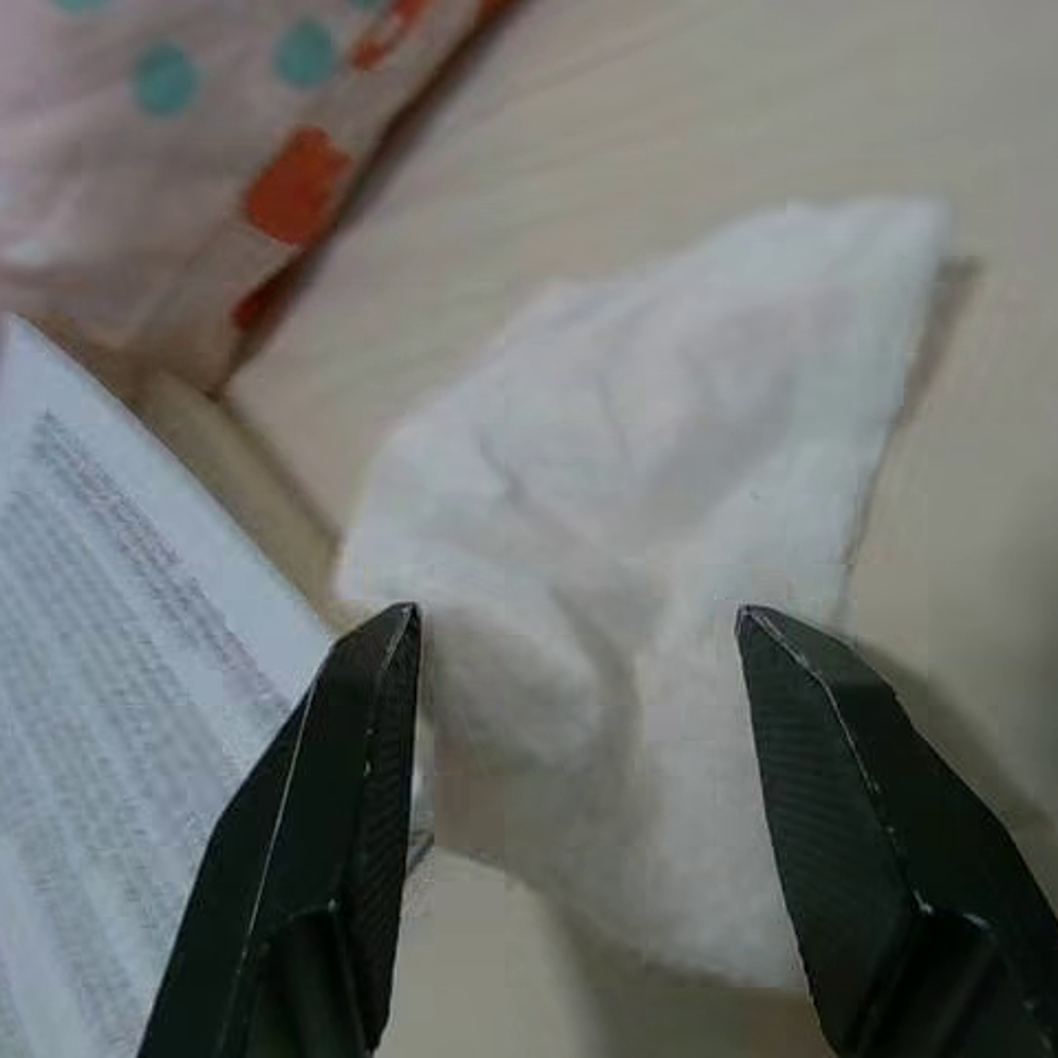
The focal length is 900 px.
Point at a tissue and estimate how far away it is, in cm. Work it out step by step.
Pixel: (660, 598)
Endpoints: (547, 897), (672, 254)
Size in the image = √((672 − 547)² + (897 − 254)²) = 655 px
Real size ≈ 9.2 cm
Depth = focal length × real size ÷ size in the image = 900 × 9.2 ÷ 655 = 12.6 cm
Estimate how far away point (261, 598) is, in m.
0.15
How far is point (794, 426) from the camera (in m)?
0.12
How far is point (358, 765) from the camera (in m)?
0.08
